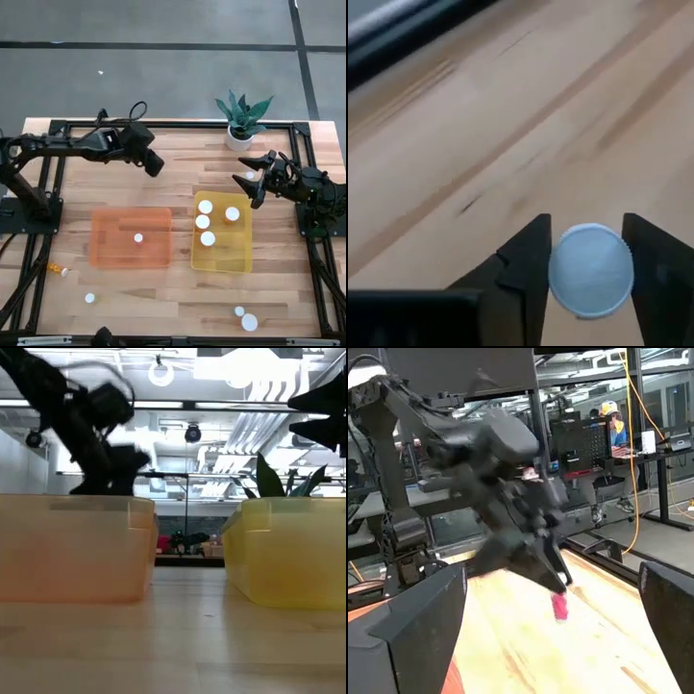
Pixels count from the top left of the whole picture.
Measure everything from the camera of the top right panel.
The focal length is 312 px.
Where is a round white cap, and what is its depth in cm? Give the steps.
Location: (588, 269)
Endpoints: (591, 223), (591, 319)
Span in the image = 319 - 223 = 96 px
Physical span ≈ 2.7 cm
Depth = focal length * physical span / span in the image = 312 * 2.7 / 96 = 8.8 cm
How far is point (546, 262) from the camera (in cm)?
8.9
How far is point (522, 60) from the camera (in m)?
0.22
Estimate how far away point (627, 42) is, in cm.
24.2
